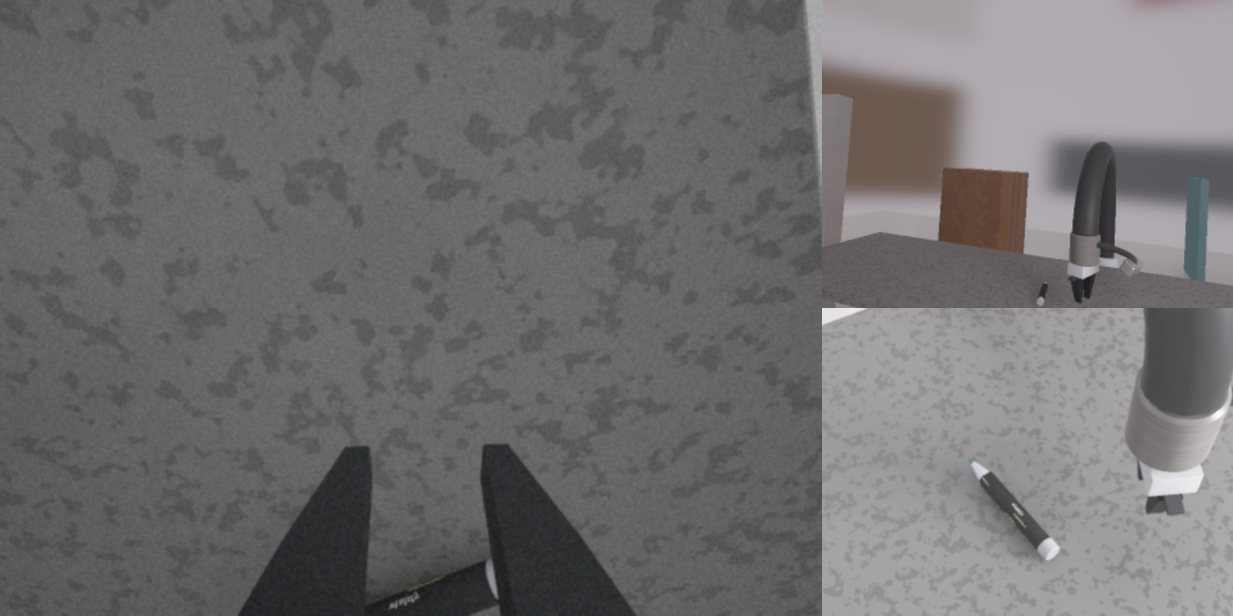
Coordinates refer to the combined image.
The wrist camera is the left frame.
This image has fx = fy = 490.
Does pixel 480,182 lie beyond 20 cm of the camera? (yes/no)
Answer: no
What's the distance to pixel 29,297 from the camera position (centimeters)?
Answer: 15.0 cm
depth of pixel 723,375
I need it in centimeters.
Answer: 16.6 cm
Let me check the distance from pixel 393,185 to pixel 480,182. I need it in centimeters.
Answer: 2.4 cm
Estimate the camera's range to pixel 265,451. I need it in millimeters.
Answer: 183 mm
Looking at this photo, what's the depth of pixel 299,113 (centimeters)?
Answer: 12.4 cm
